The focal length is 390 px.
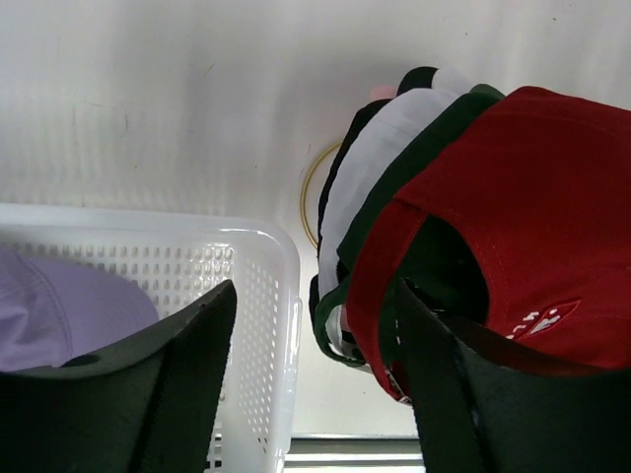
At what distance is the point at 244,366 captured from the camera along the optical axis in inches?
15.09

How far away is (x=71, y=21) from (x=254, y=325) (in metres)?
0.297

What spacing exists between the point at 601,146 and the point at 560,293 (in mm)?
69

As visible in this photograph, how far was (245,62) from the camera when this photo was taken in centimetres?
35.2

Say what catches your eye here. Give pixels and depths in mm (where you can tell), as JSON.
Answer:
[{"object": "white hat", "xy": [380, 159], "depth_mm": 211}, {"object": "dark green hat", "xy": [426, 148]}, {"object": "red hat", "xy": [532, 197]}, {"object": "black hat", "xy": [337, 172]}]

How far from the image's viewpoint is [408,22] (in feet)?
1.246

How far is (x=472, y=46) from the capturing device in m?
0.402

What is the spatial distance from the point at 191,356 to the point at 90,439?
38mm

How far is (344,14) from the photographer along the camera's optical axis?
14.30 inches

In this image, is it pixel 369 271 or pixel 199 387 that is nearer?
pixel 199 387

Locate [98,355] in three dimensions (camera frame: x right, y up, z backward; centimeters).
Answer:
(-4.5, -2.4, -7.8)

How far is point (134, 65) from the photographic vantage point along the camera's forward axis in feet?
1.080

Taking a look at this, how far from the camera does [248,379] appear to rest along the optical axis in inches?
14.64

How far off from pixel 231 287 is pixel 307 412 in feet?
1.160

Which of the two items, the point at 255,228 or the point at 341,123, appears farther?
the point at 341,123

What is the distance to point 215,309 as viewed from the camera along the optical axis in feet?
0.389

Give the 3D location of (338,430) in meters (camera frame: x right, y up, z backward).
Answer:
(0.023, -0.232, -0.459)

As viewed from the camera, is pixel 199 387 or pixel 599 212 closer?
pixel 199 387
